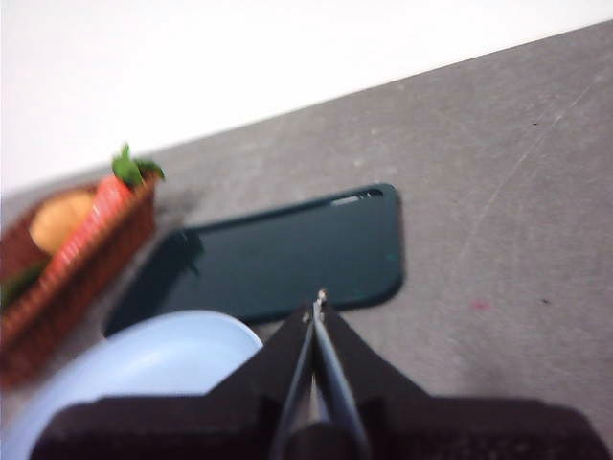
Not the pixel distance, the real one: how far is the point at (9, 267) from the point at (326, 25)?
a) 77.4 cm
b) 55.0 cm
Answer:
b) 55.0 cm
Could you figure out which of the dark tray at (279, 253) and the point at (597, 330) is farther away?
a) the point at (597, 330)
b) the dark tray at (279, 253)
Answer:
b) the dark tray at (279, 253)
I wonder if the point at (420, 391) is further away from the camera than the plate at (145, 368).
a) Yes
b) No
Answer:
b) No
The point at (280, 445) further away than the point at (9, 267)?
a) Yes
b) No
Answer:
b) No
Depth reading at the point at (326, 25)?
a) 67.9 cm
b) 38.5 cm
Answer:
a) 67.9 cm
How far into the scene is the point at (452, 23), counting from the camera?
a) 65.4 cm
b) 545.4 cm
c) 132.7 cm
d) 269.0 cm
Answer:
a) 65.4 cm
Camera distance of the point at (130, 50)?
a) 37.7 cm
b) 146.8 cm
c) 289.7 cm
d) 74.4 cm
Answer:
d) 74.4 cm
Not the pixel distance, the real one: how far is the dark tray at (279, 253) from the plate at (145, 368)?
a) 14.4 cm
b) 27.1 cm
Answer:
a) 14.4 cm
